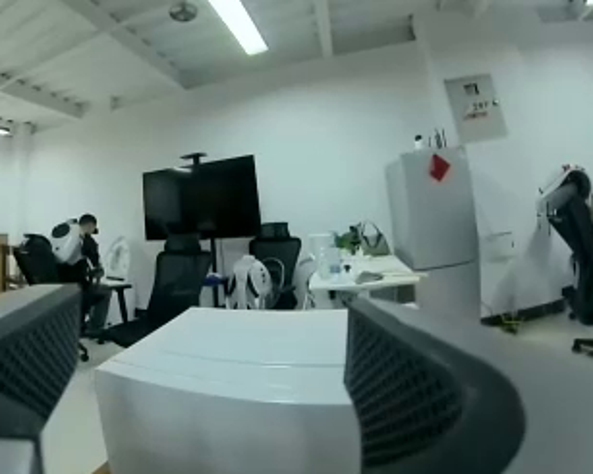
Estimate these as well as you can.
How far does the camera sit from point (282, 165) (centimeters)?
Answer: Approx. 283.7 cm
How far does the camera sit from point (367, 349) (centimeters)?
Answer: Approx. 8.8 cm
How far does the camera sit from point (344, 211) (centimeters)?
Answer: Approx. 282.6 cm
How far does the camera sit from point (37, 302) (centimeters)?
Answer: Approx. 6.0 cm
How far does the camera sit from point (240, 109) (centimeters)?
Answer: Approx. 284.5 cm
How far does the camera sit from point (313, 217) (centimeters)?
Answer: Approx. 286.0 cm
